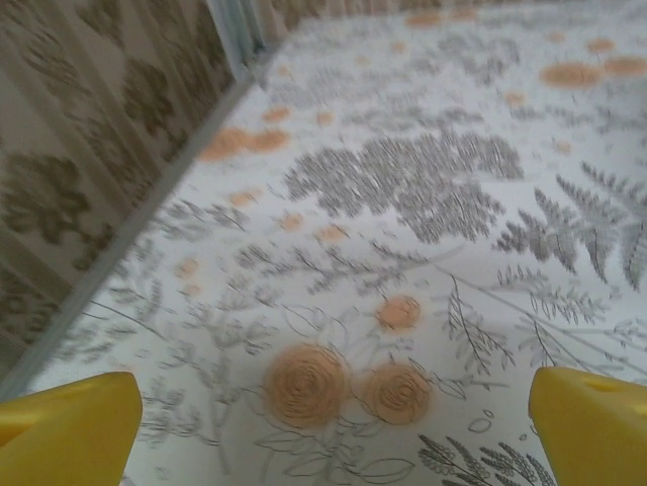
Give the depth of pixel 54,287 relative to the camera. Report lengths in centimeters. Answer: approx. 29.4 centimetres
Pixel 436,160 nearer to the lens than pixel 472,442? Answer: no
How far is pixel 487,69 from me, looking through this camera in centimeters? Answer: approx. 33.0 centimetres
Answer this for the image: pixel 551,168 closer to the camera than pixel 26,409? Answer: no
Is pixel 6,138 nearer than 40 centimetres to the camera or not? Answer: yes
How much distance lies between pixel 436,160 and pixel 487,69, point to point in centimeters? Answer: approx. 12.9 centimetres
